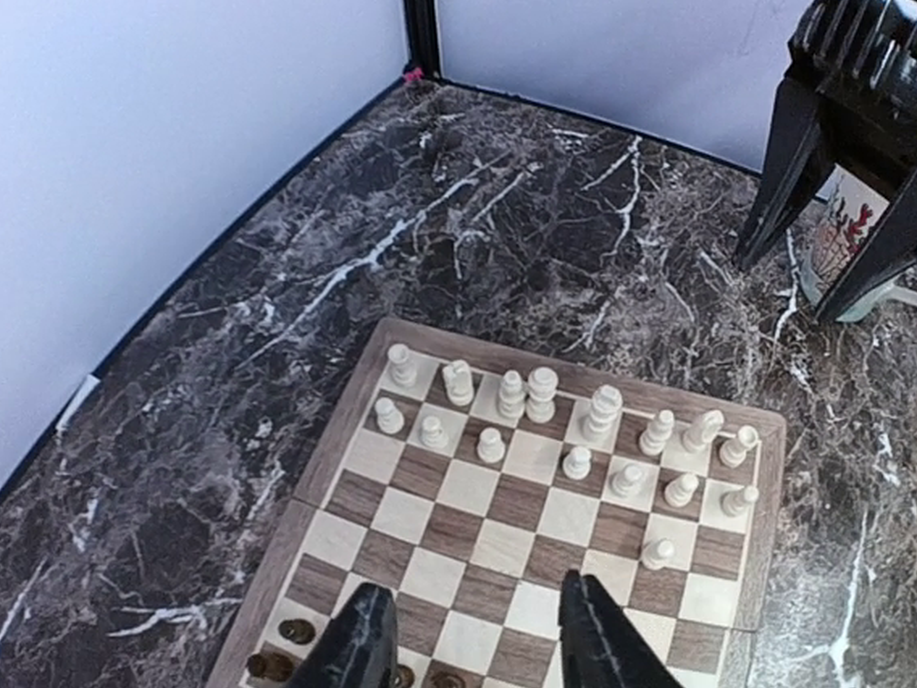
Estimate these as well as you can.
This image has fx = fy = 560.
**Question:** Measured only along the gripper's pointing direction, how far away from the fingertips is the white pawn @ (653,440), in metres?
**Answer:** Around 0.188 m forward.

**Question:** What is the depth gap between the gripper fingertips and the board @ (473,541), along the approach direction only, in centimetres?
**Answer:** Approx. 15.5 cm.

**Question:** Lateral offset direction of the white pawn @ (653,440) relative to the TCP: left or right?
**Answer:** Going by the photo, right.

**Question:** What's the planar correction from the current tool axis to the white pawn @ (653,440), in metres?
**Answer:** Move 0.106 m right and 0.107 m down.

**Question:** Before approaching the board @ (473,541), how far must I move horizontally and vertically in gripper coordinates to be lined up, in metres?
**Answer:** Move 0.001 m right and 0.153 m down.

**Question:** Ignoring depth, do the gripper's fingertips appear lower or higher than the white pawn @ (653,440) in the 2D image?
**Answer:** In the 2D image, the gripper's fingertips appear lower than the white pawn @ (653,440).

